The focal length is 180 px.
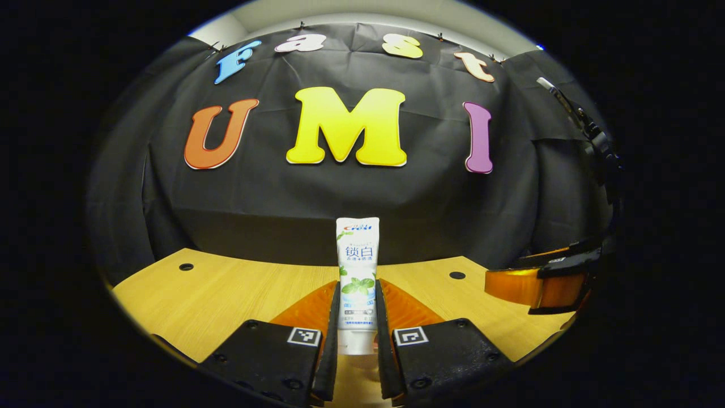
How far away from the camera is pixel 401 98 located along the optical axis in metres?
0.460

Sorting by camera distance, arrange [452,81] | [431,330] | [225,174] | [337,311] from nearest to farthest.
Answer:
[431,330], [337,311], [225,174], [452,81]

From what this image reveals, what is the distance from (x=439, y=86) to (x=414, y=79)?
0.101 metres

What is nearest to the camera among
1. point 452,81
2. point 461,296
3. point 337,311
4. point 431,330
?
point 431,330

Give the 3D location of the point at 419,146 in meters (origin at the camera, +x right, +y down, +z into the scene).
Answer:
(0.164, -0.196, 0.472)

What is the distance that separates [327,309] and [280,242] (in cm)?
36.9

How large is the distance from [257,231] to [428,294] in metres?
0.445

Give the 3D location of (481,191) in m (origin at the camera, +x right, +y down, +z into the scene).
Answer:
(0.404, -0.056, 0.510)

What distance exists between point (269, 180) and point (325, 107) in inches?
11.21

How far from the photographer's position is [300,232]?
42.2cm

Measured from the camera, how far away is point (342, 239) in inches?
5.82

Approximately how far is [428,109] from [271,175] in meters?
0.527

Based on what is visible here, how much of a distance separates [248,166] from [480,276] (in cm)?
72.4

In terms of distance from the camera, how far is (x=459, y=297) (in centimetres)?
30.5

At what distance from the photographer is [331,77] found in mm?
435

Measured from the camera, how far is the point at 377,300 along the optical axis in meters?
0.109

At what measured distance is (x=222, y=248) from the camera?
38.2cm

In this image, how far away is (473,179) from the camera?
0.498m

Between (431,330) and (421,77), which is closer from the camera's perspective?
(431,330)

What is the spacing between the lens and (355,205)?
446mm

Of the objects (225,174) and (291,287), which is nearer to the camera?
(291,287)

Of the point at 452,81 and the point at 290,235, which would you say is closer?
the point at 290,235

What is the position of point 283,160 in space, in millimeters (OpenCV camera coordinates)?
(-211, -139, 433)
